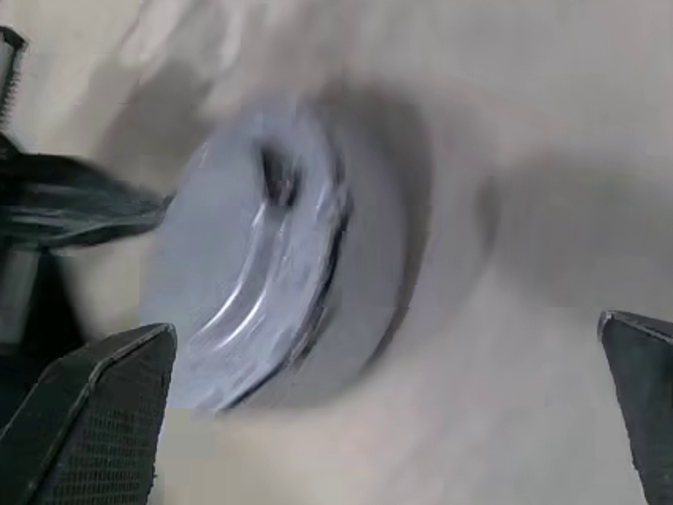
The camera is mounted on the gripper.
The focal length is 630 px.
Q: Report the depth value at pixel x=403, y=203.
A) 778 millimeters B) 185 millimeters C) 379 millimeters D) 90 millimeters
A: B
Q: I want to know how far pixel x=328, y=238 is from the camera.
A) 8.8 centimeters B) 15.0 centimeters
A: B
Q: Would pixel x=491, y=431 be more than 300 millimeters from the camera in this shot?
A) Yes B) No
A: B
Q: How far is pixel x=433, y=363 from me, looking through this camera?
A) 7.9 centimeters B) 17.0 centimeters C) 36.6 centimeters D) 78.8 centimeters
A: B
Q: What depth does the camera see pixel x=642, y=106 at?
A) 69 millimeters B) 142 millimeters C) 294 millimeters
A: B
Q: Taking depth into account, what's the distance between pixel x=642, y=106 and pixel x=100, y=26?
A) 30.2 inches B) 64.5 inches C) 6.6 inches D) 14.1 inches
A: D
